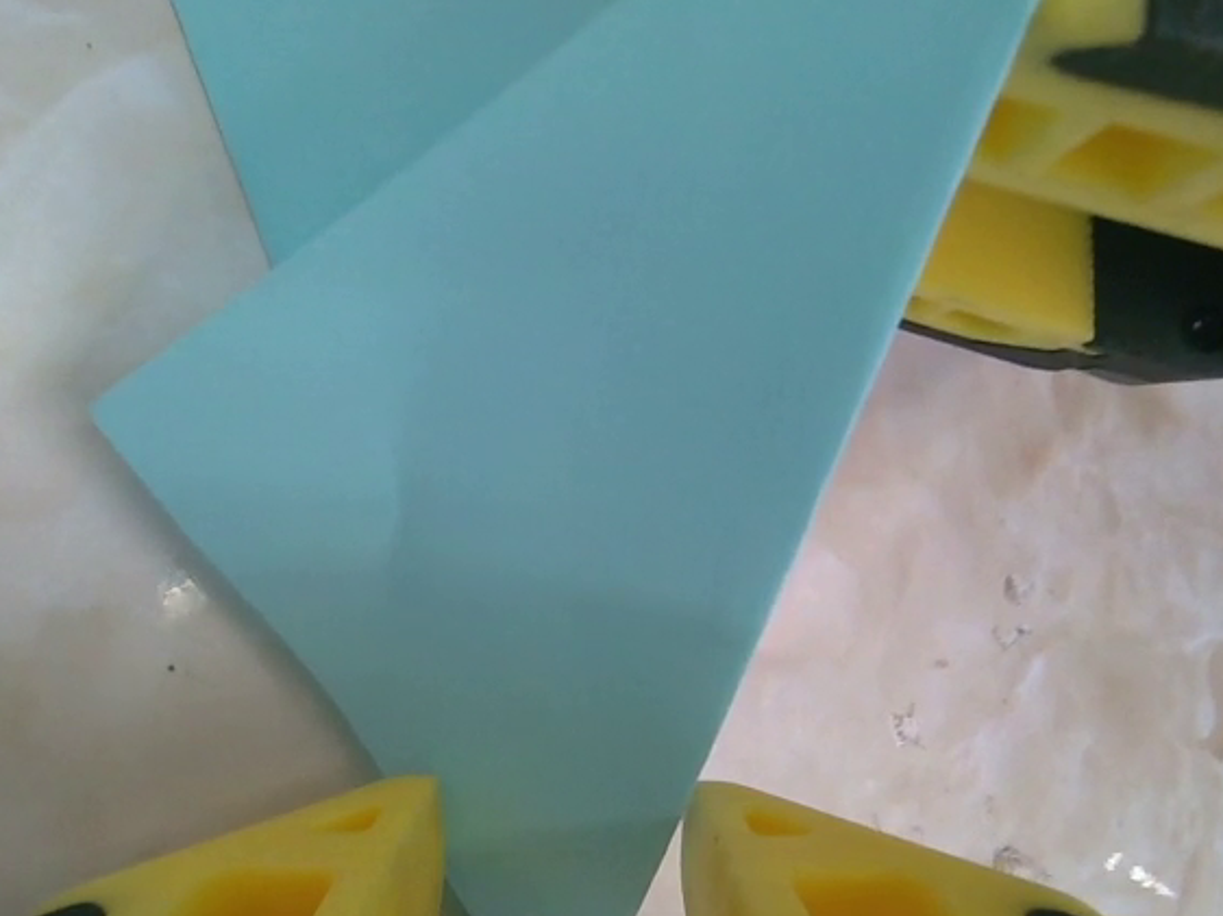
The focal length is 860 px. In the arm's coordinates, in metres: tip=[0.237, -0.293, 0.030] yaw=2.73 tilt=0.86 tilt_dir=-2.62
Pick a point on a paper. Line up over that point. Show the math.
Paper: at (508, 447)
Going straight down, the gripper lands at: (548, 816)
Offset right in the image ≈ -0.014 m
Offset up in the image ≈ 0.037 m
Image right, in the arm's axes = (cos(yaw), sin(yaw)) = (cos(2.73), sin(2.73)) = (-0.916, 0.400)
Image up, in the arm's axes = (-sin(yaw), cos(yaw)) = (-0.400, -0.916)
Move = offset right × image right + offset up × image up = -0.014 × (-0.916, 0.400) + 0.037 × (-0.400, -0.916) = (-0.002, -0.039) m
Goal = tip + move = (0.237, -0.293) + (-0.002, -0.039) = (0.235, -0.332) m
Distance to move = √((-0.002)² + (-0.039)²) = 0.039 m
Lined up before the move (within 0.02 m)? 0.039 ≥ 0.02, so no
